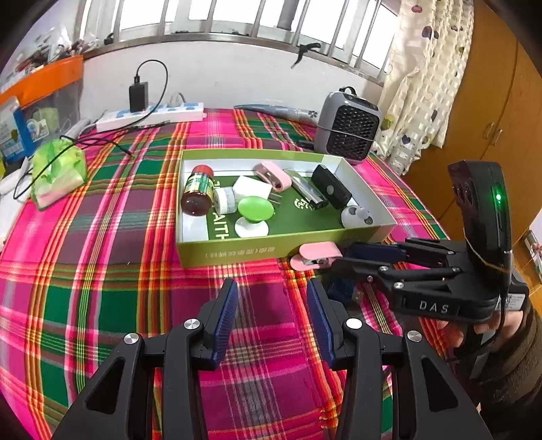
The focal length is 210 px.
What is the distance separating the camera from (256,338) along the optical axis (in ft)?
0.47

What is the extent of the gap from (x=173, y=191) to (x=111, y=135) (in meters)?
0.26

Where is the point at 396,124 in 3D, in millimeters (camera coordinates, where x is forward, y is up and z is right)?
(574, 379, 452)

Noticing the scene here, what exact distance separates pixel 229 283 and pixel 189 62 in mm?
629

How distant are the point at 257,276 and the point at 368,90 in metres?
0.88

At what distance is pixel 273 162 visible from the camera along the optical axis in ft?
0.92

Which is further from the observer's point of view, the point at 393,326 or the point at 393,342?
the point at 393,326

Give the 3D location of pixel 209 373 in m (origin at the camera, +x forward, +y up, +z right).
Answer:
(0.115, -0.099, -0.042)

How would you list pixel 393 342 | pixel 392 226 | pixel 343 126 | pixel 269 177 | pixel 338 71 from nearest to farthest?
pixel 393 342, pixel 392 226, pixel 269 177, pixel 343 126, pixel 338 71

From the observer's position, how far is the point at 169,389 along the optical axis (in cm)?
4.3

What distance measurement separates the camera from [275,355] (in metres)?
0.14

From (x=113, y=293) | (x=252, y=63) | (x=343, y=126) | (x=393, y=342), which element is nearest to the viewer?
(x=393, y=342)

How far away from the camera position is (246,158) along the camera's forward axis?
10.33 inches

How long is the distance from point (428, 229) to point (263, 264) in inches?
12.20

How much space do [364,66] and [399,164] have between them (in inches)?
20.58

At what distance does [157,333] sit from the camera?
0.408 ft

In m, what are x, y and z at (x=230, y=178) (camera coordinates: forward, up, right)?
(0.260, 0.066, -0.051)

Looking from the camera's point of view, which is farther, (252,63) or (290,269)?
(252,63)

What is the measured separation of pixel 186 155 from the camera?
0.23m

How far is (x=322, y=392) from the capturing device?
11.8 centimetres

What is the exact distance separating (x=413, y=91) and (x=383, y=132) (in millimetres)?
212

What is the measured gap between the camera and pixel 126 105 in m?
0.43
